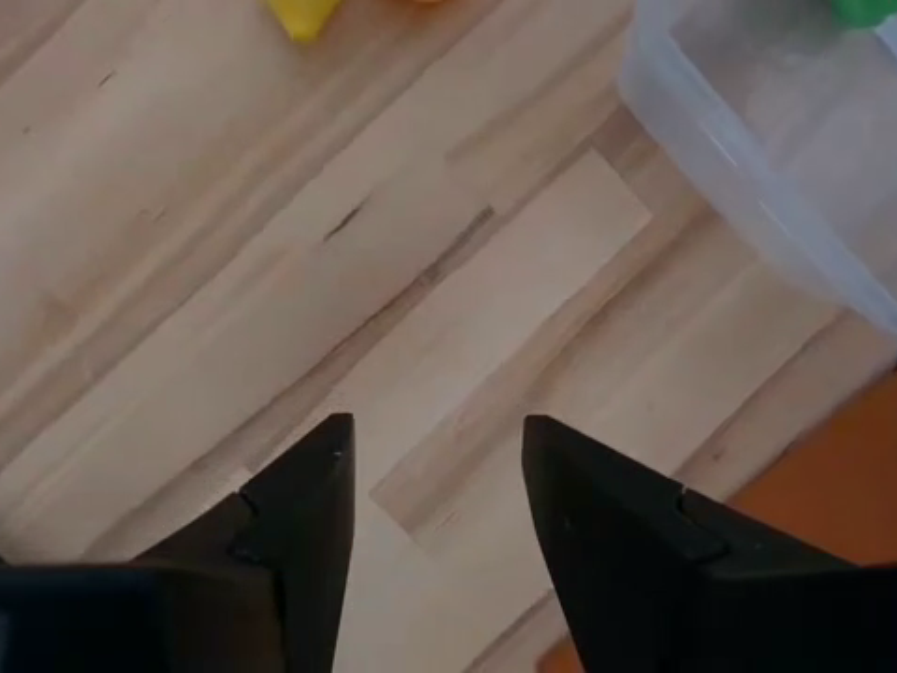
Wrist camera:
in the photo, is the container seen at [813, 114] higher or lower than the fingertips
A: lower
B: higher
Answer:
B
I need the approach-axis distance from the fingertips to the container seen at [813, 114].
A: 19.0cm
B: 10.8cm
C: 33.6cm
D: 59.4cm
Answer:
A
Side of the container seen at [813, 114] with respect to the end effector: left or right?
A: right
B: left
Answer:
A
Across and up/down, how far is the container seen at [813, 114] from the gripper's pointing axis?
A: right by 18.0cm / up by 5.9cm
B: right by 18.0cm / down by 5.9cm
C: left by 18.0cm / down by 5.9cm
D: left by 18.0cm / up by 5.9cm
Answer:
A
